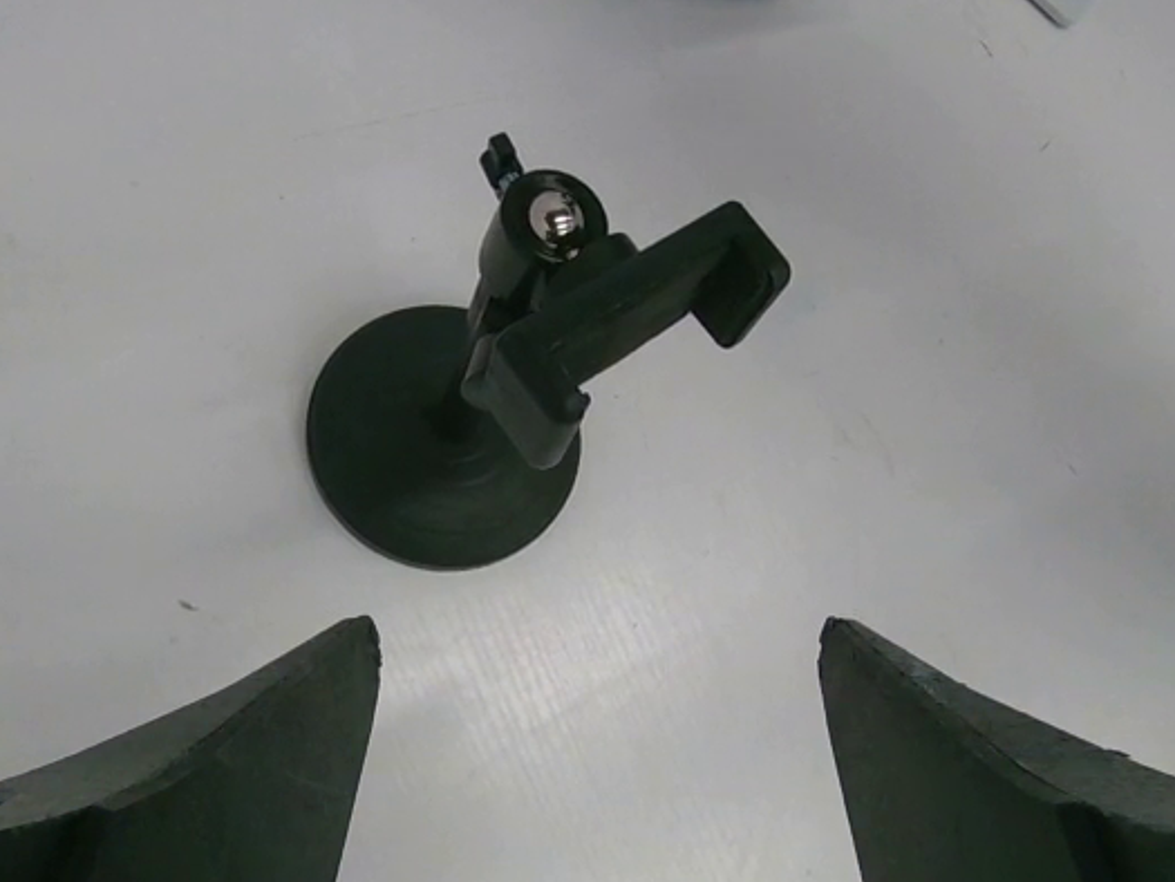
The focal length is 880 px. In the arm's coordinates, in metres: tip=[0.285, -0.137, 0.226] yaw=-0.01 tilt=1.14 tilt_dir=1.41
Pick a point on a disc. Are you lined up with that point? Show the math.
Disc: pixel (435, 500)
Where the gripper would land if lowered vertically: (432, 700)
Gap right in the picture ≈ -0.004 m
Gap up in the picture ≈ 0.078 m
Picture right, in the arm's axes = (cos(yaw), sin(yaw)) = (cos(-0.01), sin(-0.01)) = (1.000, -0.010)
Picture up, in the arm's axes = (-sin(yaw), cos(yaw)) = (0.010, 1.000)
Move = gap right × picture right + gap up × picture up = -0.004 × (1.000, -0.010) + 0.078 × (0.010, 1.000) = (-0.003, 0.078) m
Target = tip + move = (0.285, -0.137) + (-0.003, 0.078) = (0.282, -0.059) m
Distance to move = √((-0.003)² + 0.078²) = 0.078 m
Lined up (within 0.02 m)? 0.078 ≥ 0.02, so no
